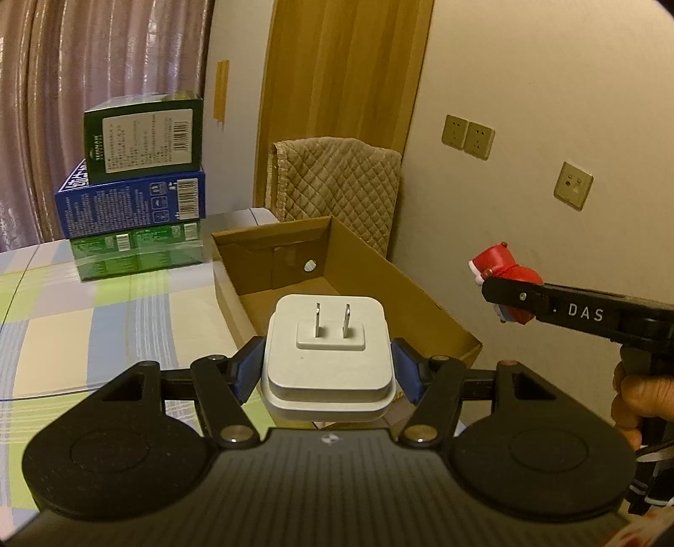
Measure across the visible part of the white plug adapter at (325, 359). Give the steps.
True size ≈ 5.5 cm
Edges: (264, 358), (393, 361)
Apparent size = √((393 − 264)² + (361 − 358)²) = 129 px
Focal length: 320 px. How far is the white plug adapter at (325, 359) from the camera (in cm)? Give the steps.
Depth = focal length × true size / apparent size = 320 × 5.5 / 129 = 13.6 cm
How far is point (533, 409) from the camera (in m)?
0.060
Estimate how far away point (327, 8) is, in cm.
58.2
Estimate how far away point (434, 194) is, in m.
0.918
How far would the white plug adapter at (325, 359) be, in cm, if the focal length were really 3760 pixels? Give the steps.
Depth = focal length × true size / apparent size = 3760 × 5.5 / 129 = 160.3 cm
